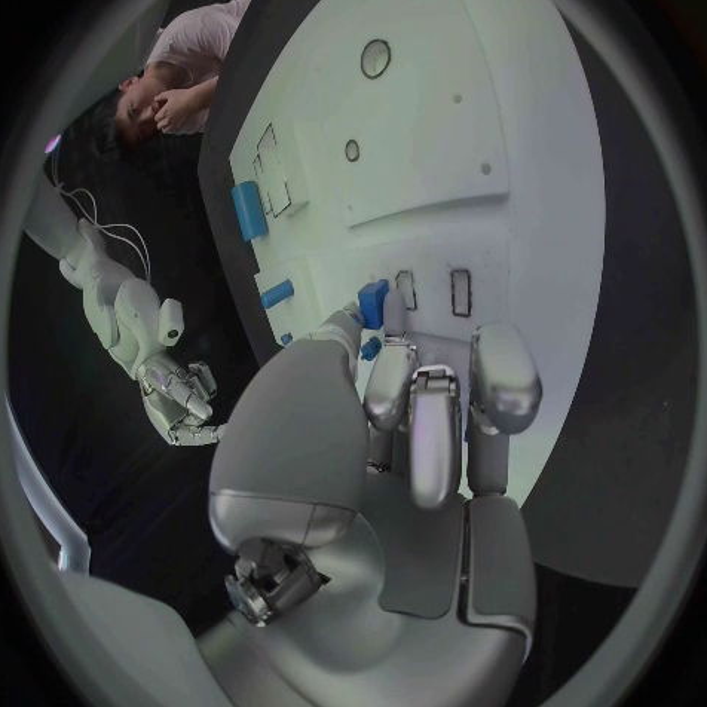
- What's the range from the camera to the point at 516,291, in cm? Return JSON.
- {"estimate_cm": 8.7}
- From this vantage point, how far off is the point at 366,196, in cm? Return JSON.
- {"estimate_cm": 11.9}
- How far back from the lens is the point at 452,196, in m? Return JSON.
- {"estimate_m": 0.085}
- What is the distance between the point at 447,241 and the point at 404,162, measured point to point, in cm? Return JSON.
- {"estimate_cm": 4.3}
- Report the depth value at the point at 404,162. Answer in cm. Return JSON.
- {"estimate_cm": 9.3}
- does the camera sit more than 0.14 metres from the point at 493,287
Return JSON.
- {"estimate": false}
